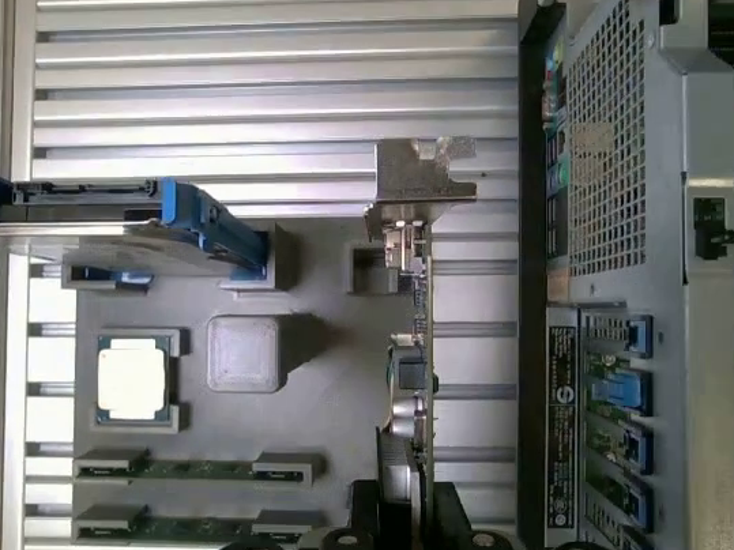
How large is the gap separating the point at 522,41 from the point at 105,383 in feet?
1.057

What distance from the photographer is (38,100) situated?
360 mm

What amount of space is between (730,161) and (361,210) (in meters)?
0.209

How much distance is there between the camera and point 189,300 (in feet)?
1.101

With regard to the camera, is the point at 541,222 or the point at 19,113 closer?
the point at 541,222

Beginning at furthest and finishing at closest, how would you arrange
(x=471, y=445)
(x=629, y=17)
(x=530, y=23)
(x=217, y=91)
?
(x=217, y=91) > (x=471, y=445) > (x=530, y=23) > (x=629, y=17)

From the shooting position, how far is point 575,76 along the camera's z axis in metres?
0.263

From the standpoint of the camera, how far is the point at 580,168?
25.0 centimetres

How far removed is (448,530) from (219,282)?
0.768 feet

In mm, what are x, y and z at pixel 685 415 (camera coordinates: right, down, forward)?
(100, 44, 167)

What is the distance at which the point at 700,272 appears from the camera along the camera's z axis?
6.61 inches

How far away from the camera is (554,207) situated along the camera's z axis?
29.0cm

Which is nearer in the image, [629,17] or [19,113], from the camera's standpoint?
[629,17]

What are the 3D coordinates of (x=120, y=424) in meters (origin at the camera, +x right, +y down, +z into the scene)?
(-0.150, 0.091, 0.320)

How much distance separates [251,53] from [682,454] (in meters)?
0.325

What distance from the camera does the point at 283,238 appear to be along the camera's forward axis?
0.318 meters

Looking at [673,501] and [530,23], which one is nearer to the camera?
[673,501]

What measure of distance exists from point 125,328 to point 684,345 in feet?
0.969

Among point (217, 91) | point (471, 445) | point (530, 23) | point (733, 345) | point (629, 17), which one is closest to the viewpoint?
point (733, 345)

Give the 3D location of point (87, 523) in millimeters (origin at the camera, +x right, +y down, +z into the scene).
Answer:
(-163, 145, 303)

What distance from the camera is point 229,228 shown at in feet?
0.768

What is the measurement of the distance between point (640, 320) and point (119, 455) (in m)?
0.289

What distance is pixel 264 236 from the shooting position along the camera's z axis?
0.981ft
